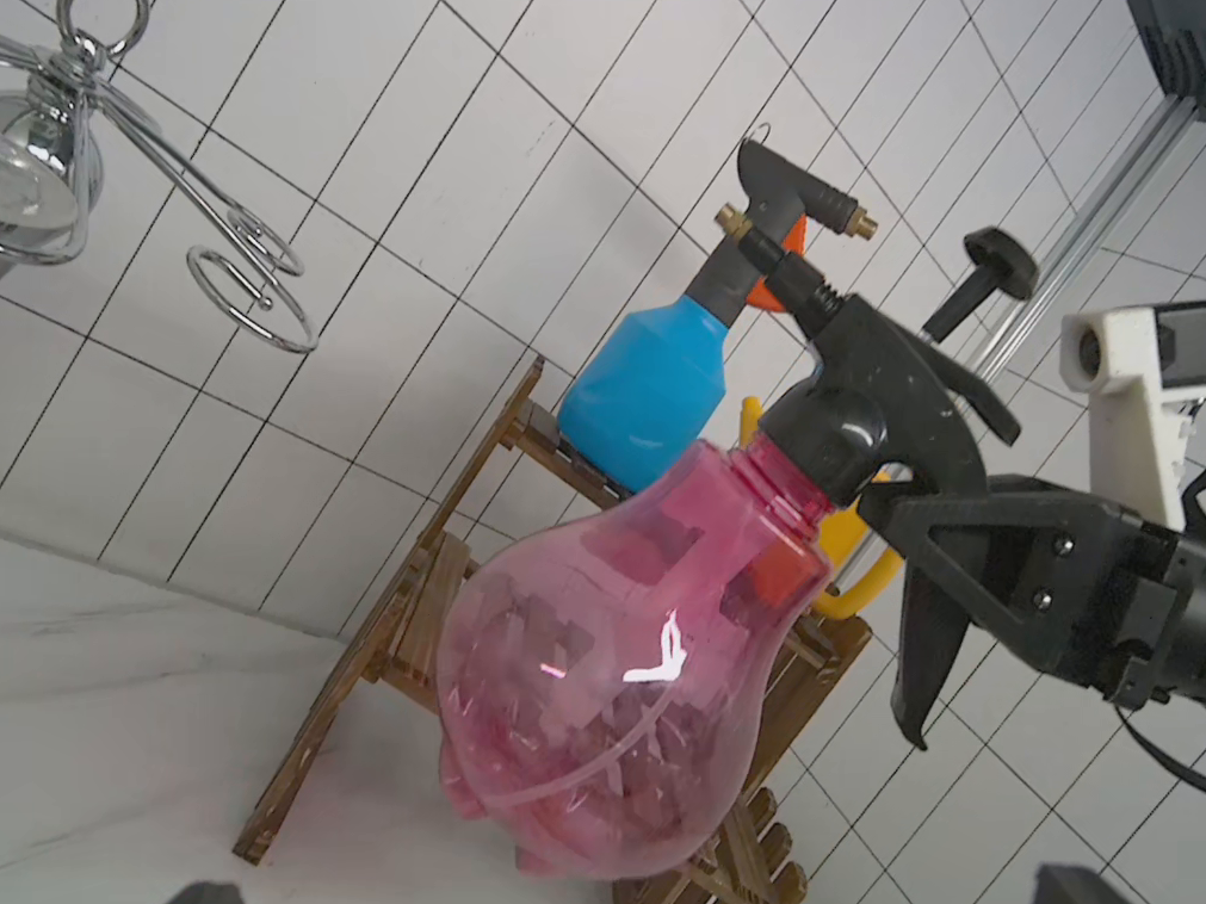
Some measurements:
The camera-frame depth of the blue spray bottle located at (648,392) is 0.53 meters.
